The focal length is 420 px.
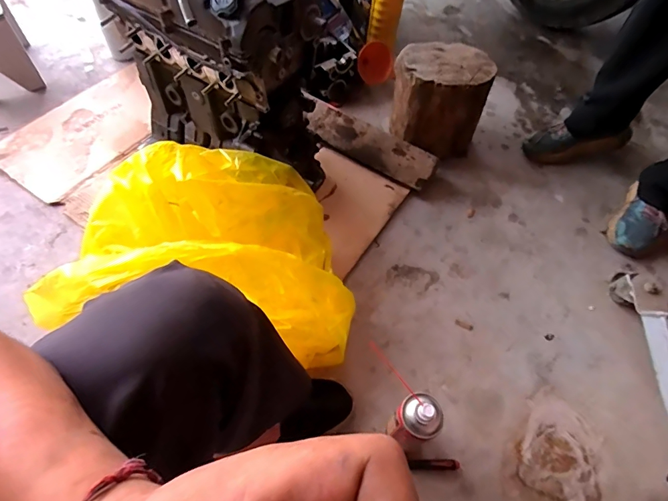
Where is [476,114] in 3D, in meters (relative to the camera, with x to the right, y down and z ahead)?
(0.343, -0.327, 1.010)

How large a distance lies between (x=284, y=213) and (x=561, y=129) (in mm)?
787

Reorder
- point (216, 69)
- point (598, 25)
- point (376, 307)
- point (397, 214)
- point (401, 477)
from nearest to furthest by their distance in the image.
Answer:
point (401, 477) → point (216, 69) → point (376, 307) → point (397, 214) → point (598, 25)

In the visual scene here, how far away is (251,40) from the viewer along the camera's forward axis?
627 millimetres

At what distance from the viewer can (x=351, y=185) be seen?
1.037 m

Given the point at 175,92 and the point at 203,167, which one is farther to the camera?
the point at 175,92

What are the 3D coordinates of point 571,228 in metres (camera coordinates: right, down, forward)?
(0.577, -0.053, 1.016)

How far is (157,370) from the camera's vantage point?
266mm

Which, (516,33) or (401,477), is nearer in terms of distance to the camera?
(401,477)

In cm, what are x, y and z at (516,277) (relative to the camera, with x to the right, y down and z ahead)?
(40.2, 6.0, 92.4)

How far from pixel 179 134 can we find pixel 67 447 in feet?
2.938

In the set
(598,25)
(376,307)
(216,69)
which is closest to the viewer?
(216,69)

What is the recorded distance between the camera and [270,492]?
12.3 centimetres

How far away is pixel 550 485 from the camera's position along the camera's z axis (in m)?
0.708

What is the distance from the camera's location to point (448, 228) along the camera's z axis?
983 millimetres

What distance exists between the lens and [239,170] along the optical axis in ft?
2.461

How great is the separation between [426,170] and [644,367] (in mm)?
607

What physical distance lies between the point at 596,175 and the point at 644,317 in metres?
0.511

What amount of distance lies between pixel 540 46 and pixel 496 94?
38.5 centimetres

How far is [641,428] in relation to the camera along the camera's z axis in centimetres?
76.5

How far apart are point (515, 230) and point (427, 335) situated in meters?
0.370

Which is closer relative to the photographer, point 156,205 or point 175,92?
point 156,205

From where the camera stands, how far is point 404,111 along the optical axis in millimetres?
1031
